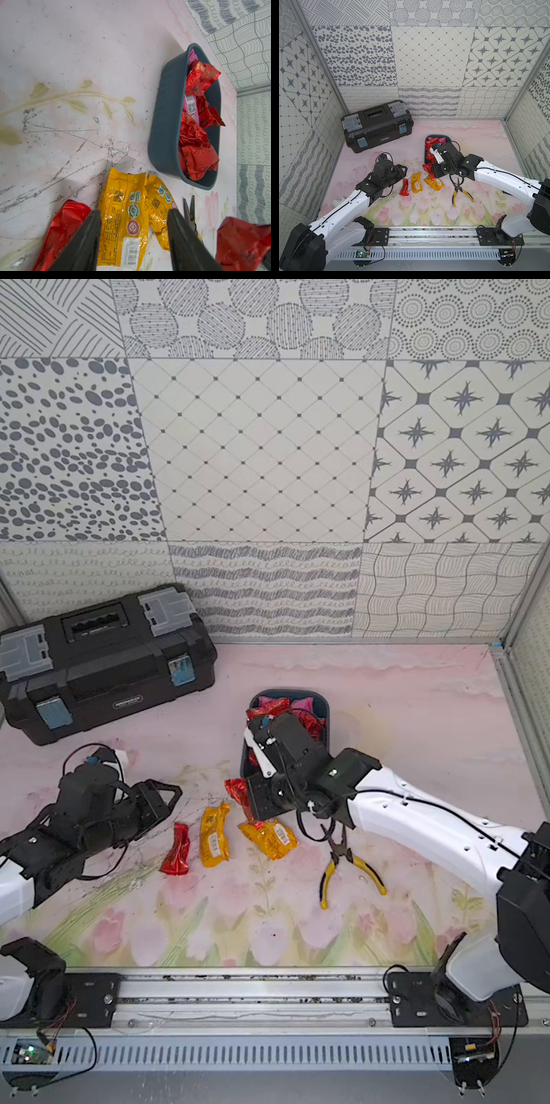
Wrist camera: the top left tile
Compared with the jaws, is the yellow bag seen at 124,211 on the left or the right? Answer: From the hand's current position, the yellow bag seen at 124,211 is to the left.
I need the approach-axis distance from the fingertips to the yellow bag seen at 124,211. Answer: In the pointing direction, the distance still to close between the jaws and the yellow bag seen at 124,211 is 6.4 cm.
